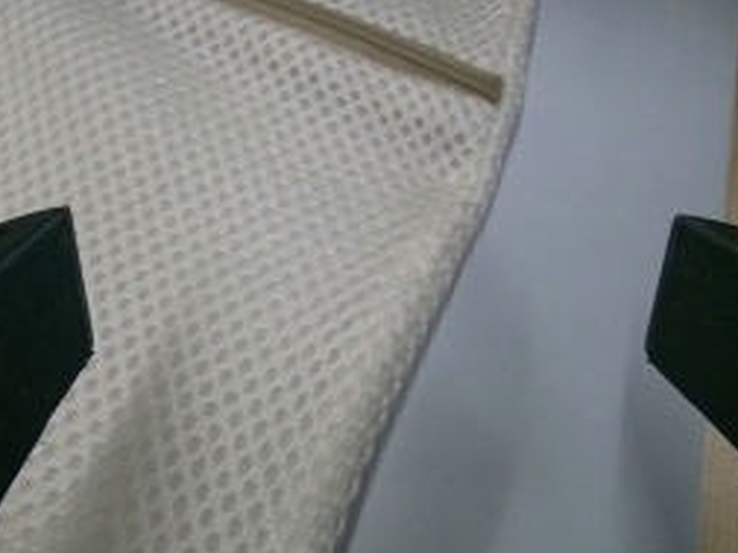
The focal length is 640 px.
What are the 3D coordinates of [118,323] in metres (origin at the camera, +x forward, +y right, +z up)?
(0.121, -0.049, -0.009)

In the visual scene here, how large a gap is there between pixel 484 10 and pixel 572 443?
0.357ft

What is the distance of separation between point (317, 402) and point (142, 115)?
2.96 inches

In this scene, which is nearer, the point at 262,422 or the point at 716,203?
the point at 262,422

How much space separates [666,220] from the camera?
0.511 ft

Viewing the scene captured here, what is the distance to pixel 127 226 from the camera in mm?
129

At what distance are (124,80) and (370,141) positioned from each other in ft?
0.192

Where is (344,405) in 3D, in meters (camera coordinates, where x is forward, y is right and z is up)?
(0.119, -0.005, -0.024)

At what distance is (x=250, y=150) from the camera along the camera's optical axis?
14.0 centimetres

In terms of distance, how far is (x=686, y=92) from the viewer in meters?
0.174

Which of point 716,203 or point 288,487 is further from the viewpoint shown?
point 716,203

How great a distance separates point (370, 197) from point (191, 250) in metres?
0.040

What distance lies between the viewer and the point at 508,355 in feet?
0.438

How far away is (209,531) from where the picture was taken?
106 millimetres

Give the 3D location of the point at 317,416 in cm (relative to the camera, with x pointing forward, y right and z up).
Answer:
(11.8, -1.0, -2.6)

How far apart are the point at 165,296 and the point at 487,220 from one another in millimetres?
73

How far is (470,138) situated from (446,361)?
0.052 m

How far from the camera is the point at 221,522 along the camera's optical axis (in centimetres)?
10.7

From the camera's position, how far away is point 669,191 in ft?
0.523

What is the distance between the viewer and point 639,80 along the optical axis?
174mm
